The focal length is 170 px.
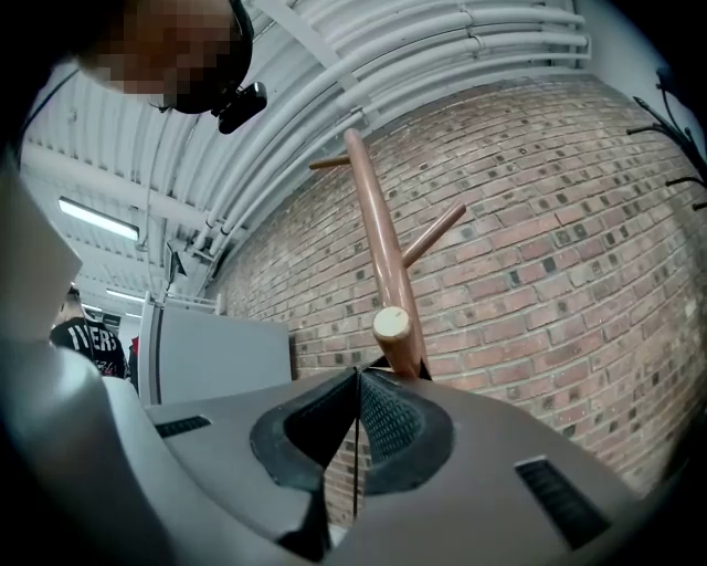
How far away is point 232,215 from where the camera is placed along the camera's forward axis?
1226mm

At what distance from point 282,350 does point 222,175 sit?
1781 mm

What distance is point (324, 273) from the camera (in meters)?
0.748

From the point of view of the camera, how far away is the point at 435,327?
44.1 cm

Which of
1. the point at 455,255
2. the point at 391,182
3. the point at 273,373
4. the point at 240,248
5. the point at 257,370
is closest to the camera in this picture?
the point at 455,255

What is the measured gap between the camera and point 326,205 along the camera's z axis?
0.889 metres

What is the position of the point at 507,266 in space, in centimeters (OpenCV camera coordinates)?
(42.0, -4.1, 36.3)

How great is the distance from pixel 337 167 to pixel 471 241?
93.2 centimetres

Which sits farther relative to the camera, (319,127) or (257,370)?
(319,127)

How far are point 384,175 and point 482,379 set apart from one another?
86.0cm

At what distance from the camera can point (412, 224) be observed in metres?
0.560

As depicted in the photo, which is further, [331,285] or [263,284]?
[263,284]

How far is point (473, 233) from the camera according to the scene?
435 millimetres

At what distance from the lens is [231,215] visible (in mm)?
1226

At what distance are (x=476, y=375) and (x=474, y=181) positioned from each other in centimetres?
61.4

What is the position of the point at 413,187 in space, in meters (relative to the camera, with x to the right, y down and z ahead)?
(0.236, -0.376, 0.594)

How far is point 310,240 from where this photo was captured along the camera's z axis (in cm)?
87.7

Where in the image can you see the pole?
(381, 255)
